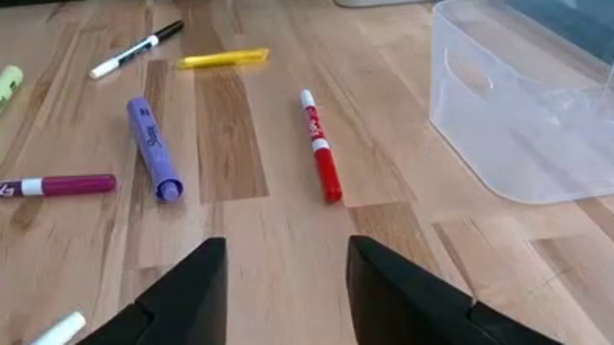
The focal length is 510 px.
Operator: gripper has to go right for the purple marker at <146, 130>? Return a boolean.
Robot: false
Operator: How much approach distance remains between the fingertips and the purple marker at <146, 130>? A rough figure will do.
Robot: 25cm
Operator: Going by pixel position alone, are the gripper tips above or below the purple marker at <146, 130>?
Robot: below
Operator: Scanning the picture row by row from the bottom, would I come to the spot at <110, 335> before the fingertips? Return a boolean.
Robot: true
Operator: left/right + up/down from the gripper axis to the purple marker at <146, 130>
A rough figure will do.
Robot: left: 8cm and down: 5cm
